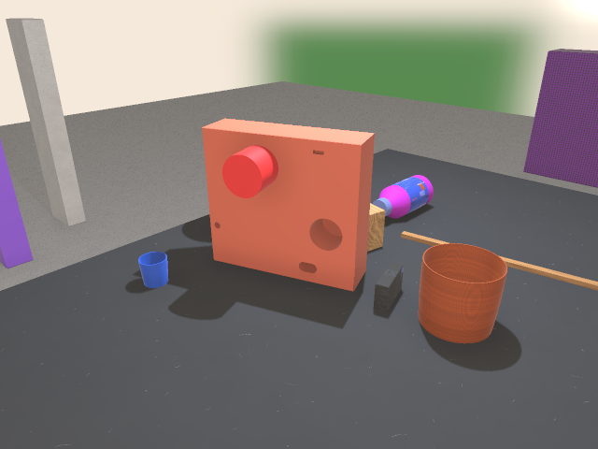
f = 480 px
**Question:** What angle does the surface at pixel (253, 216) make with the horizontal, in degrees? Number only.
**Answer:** 90

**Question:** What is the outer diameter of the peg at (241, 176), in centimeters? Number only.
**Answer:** 5.2

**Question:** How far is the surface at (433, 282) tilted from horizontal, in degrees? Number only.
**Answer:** 90

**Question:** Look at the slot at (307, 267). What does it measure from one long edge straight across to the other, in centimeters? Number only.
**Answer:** 1.4

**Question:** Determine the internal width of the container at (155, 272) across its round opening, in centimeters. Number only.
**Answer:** 3.3

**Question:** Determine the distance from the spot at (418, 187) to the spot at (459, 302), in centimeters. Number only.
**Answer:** 34.3

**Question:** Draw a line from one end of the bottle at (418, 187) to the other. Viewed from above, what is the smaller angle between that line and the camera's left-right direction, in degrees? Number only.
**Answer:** 45

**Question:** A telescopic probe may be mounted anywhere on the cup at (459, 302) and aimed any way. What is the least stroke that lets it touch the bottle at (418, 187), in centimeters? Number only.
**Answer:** 20.7

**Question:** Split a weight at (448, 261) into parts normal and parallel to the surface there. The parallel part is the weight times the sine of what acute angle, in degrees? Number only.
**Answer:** 89

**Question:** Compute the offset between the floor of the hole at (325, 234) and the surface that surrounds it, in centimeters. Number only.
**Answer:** 4.4

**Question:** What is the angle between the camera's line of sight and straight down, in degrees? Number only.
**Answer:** 65

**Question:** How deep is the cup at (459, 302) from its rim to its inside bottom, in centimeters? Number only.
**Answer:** 7.4

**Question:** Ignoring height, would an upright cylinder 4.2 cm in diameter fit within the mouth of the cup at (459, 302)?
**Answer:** yes

